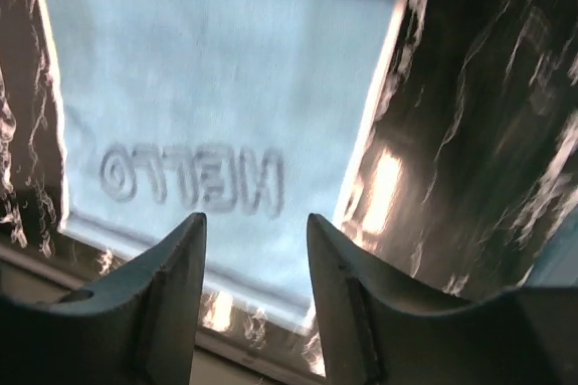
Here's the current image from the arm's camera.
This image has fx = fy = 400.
(1) How far left or right of the fingertips is the light blue towel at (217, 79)? A rough figure will do.
Solution: left 28 mm
(2) Work out how far the light blue towel is from the camera's viewpoint. A rough figure will do.
Solution: 284 mm
